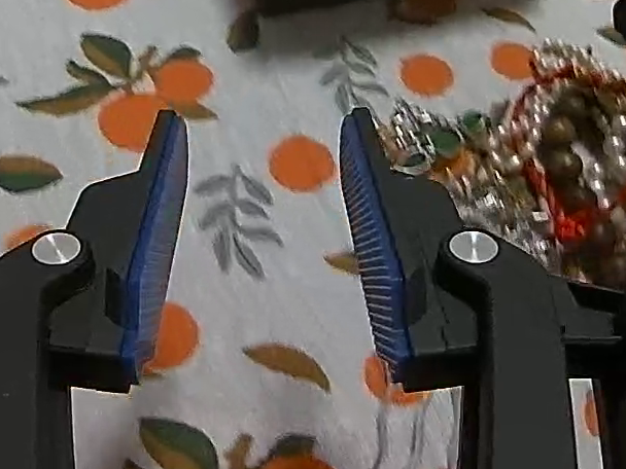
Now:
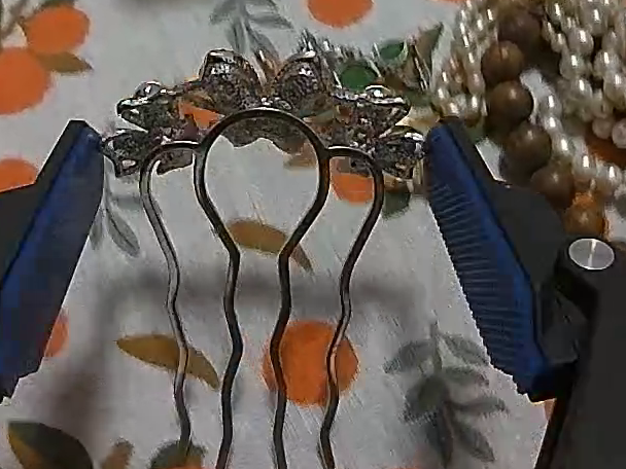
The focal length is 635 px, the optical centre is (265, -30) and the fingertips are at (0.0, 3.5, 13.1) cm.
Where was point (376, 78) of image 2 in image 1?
[459, 142]
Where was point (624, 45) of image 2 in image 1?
out of view
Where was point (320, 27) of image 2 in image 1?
[412, 96]
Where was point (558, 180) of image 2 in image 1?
[602, 232]
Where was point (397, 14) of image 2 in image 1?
[475, 89]
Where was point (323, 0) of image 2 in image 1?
[414, 73]
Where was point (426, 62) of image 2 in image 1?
[496, 130]
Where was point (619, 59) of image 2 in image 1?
out of view
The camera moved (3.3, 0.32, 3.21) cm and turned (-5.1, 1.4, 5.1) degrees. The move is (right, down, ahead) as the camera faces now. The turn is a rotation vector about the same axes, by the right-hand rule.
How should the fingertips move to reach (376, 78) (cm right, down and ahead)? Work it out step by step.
Same point in image 1: (459, 142)
Lens distortion: too large to triangulate
Depth by eye: about 17.6 cm
Right of the camera = (x - centre x) * depth / focal length = (376 - 265) * 17.6 / 635 = 3.1 cm
Down from the camera = (y - centre y) * depth / focal length = (78 - (-30)) * 17.6 / 635 = 3.0 cm
Offset = (right, down, depth) - fingertips = (3.1, 3.0, 17.6) - (0.0, 3.5, 13.1) = (3.1, -0.5, 4.5) cm
Between the fingers? no
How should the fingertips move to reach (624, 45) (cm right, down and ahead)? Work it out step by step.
Same point in image 1: out of view, so can't triangulate
Depth by eye: about 16.2 cm
Right of the camera: about 10.4 cm
Down from the camera: about 2.2 cm
Offset = (right, down, depth) - fingertips = (10.4, 2.2, 16.2) - (0.0, 3.5, 13.1) = (10.4, -1.3, 3.1) cm
Between the fingers? no
